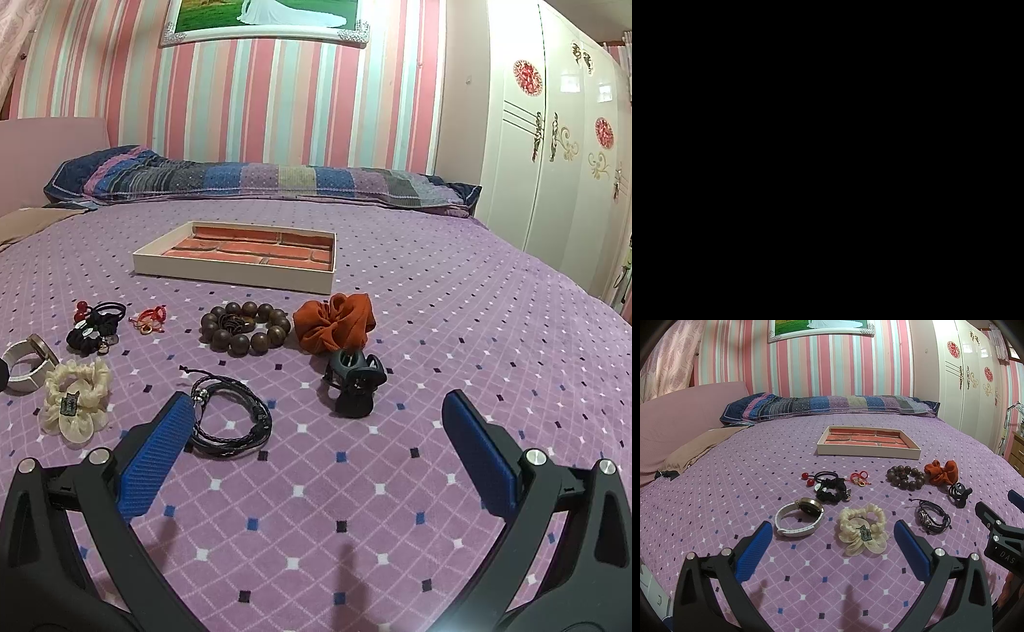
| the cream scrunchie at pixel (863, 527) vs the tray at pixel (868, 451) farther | the tray |
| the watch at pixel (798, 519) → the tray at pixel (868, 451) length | 29.1cm |
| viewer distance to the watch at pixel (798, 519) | 23.7cm |
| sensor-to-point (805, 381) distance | 154.6cm |
